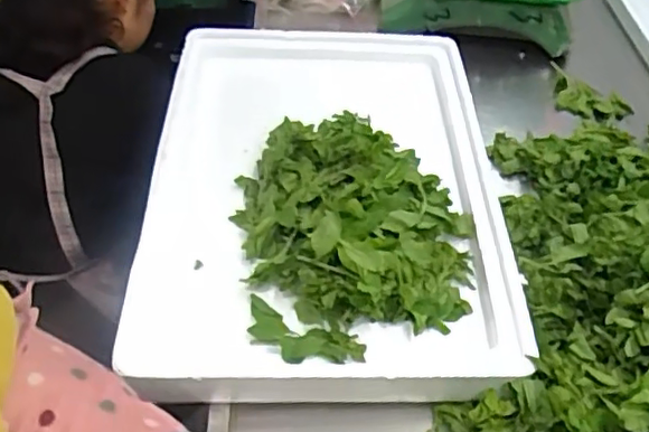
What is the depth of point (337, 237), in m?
0.647
